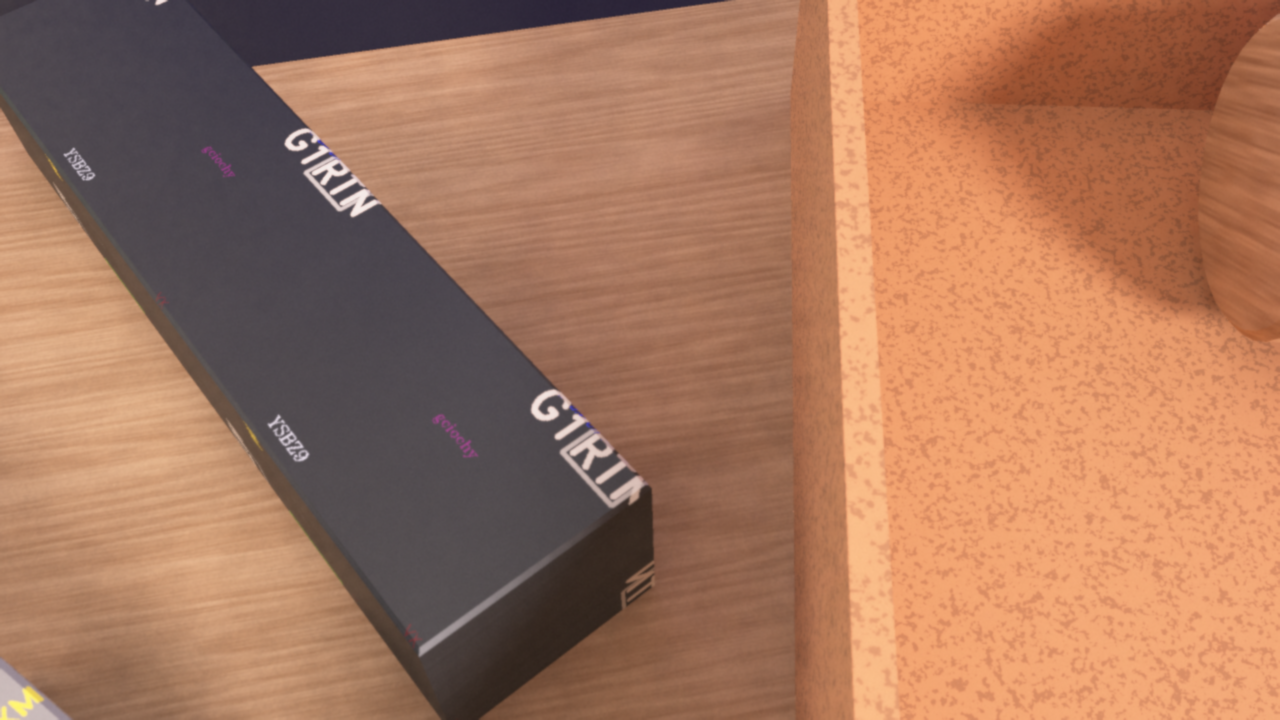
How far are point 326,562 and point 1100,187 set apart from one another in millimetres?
186

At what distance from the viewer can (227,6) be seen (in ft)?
1.062

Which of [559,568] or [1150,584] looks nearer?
[559,568]

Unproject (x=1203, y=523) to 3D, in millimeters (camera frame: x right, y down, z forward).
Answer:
(104, 30, 223)

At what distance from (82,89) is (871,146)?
0.173 meters

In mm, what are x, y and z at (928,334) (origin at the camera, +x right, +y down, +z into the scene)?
(60, -5, 250)

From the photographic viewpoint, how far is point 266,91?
0.813 feet

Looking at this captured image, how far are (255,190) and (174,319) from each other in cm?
3.2

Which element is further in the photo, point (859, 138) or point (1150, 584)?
point (1150, 584)

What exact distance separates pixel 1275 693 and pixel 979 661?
1.93 inches

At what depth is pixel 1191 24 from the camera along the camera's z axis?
0.268 m

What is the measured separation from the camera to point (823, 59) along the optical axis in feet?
0.672

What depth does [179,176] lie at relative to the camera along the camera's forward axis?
0.234 meters

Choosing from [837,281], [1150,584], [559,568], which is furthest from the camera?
[1150,584]

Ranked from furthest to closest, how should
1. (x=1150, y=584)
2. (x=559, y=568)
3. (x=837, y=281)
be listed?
(x=1150, y=584) → (x=559, y=568) → (x=837, y=281)

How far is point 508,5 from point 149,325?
0.419 ft

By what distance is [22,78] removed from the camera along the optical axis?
25.2 cm

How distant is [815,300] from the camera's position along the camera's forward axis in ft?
0.658

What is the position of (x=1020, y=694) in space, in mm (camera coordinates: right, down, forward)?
(64, 57, 205)

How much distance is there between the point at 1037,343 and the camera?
0.248 metres

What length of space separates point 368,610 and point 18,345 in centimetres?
11.1

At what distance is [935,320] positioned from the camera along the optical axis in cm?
25.2
